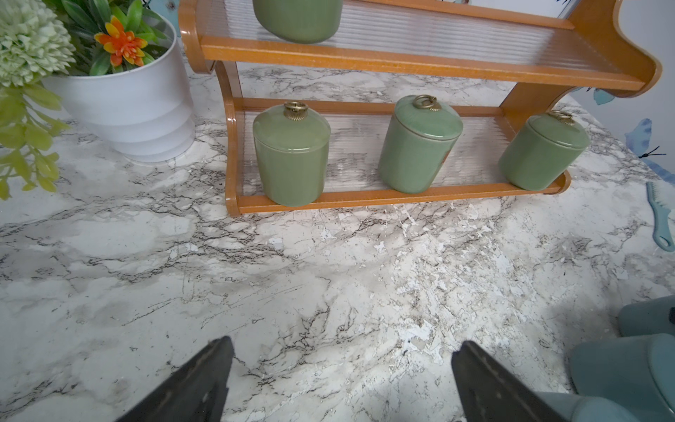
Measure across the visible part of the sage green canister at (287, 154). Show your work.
Actual span ≈ 6.9 cm
Edges: (257, 159), (328, 149)
Span in pixels = √((328 - 257)² + (159 - 149)²) = 72 px
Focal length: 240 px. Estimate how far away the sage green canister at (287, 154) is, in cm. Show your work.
Depth = focal length · actual span / span in pixels = 240 · 6.9 / 72 = 23.0 cm
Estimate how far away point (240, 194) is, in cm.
27.9
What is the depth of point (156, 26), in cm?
24.8
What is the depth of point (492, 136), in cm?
43.9
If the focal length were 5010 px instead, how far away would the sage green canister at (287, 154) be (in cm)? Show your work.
Depth = focal length · actual span / span in pixels = 5010 · 6.9 / 72 = 480.1 cm
